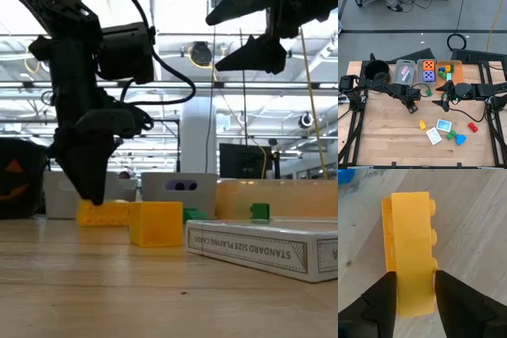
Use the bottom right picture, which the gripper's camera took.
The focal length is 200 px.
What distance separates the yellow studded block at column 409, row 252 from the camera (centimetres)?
10.3 centimetres

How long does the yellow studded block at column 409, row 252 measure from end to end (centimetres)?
6.4 centimetres

